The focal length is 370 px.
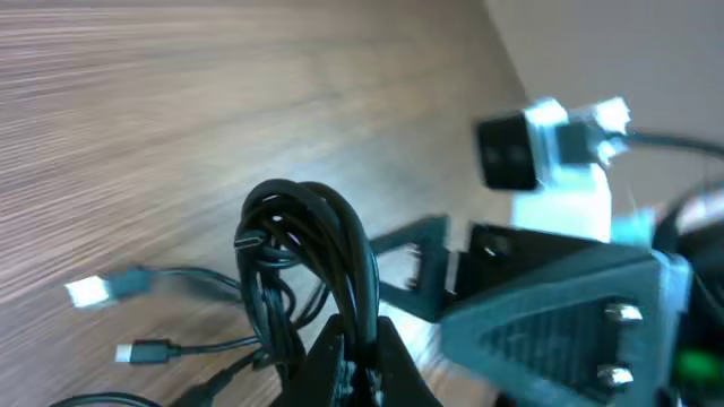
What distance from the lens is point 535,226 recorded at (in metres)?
0.186

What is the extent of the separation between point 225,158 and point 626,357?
0.264 meters

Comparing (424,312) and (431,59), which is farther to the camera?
(431,59)

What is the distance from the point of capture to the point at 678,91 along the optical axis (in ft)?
2.156

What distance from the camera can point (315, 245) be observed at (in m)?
0.105

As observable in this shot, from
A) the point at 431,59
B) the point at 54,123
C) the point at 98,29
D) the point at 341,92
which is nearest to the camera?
the point at 54,123

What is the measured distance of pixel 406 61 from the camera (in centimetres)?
49.3

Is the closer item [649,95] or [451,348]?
[451,348]

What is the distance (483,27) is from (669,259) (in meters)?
0.728

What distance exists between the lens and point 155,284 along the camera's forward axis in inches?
8.88

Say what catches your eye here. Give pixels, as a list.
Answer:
- cables [353,260]

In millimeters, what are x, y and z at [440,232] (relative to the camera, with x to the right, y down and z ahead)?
(48, 17, 225)

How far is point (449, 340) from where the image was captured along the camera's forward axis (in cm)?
11.1

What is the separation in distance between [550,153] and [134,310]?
24.3 cm

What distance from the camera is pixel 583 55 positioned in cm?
71.5

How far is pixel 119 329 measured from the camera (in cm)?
20.7

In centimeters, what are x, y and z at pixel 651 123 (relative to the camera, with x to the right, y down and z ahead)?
(55.5, -15.6, 69.8)

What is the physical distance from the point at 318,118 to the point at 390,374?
1.041ft
